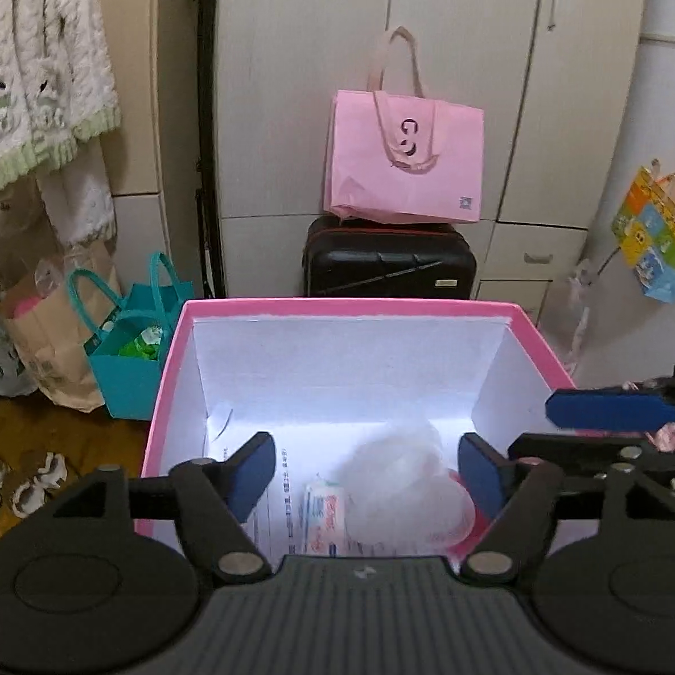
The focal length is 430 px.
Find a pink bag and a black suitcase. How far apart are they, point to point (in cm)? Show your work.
Pink bag: pixel (402, 160), depth ≈ 79.2 cm
Black suitcase: pixel (352, 258), depth ≈ 81.4 cm
Gap across the image ≈ 22.2 cm
Depth gap = 81.4 − 79.2 = 2.2 cm
Straight-line distance = √(gap across the image² + depth gap²) = √(22.2² + 2.2²) = 22.3 cm
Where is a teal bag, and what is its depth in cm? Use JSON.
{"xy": [127, 381], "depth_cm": 77.2}
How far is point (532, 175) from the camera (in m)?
0.984
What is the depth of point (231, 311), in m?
0.231
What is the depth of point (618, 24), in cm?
71.0
